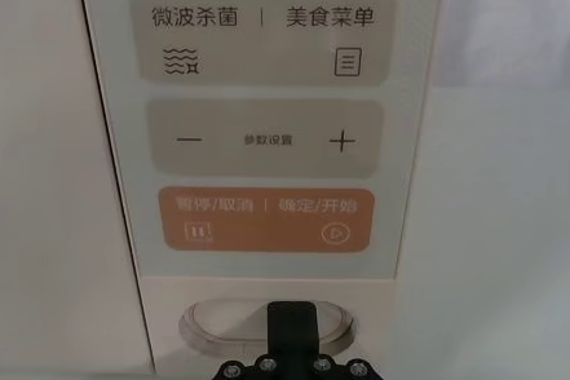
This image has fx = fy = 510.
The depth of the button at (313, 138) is 12.8 centimetres.
